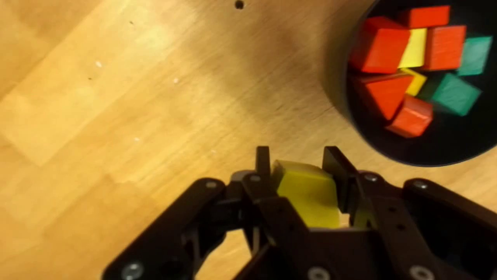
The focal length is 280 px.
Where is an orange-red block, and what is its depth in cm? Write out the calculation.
Position in the image: (378, 49)
Edges: (369, 72), (390, 20)
Apparent span = √((390 - 369)² + (72 - 20)²) = 56 px
Real span ≈ 5.2 cm
Distance from the camera = focal length × real span / apparent span = 280 × 5.2 / 56 = 26.0 cm
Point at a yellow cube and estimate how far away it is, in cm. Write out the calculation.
Position in the image: (413, 57)
Edges: (411, 67), (414, 29)
Apparent span = √((414 - 411)² + (67 - 29)²) = 38 px
Real span ≈ 3.3 cm
Distance from the camera = focal length × real span / apparent span = 280 × 3.3 / 38 = 24.3 cm
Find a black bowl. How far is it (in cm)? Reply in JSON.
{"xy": [458, 137], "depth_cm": 26.3}
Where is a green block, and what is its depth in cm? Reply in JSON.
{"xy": [478, 44], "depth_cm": 26.1}
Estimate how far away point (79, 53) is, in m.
0.305
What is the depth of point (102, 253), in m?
0.384
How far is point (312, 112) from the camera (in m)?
0.315
